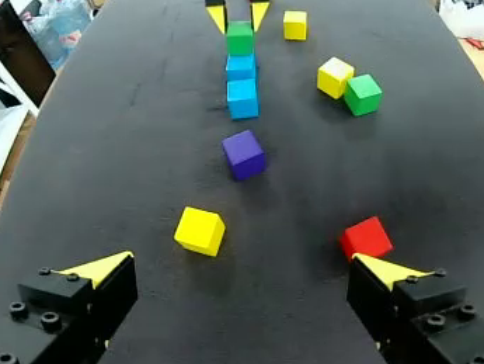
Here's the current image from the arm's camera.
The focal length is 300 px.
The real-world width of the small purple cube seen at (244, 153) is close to 31 millimetres.
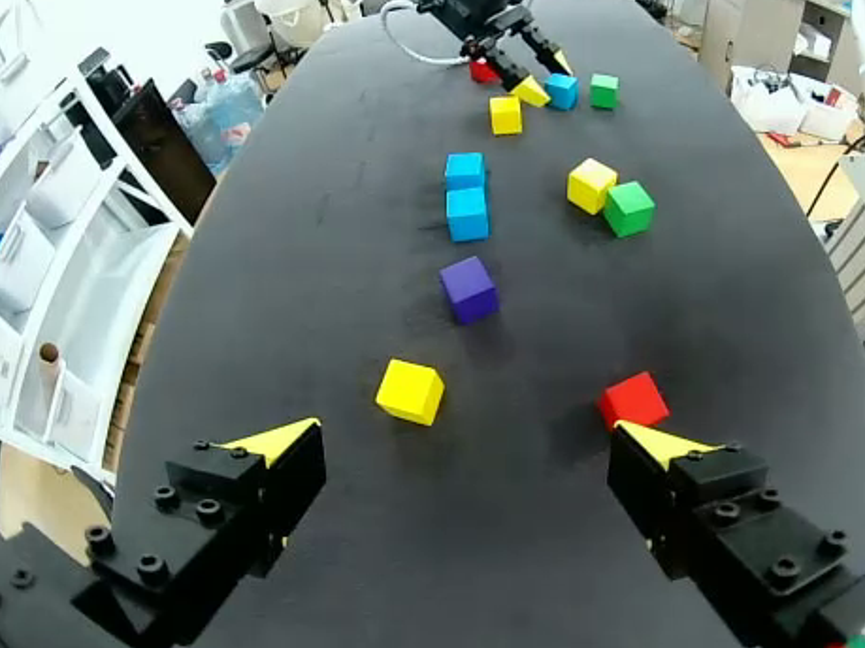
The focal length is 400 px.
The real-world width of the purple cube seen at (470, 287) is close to 30 millimetres.
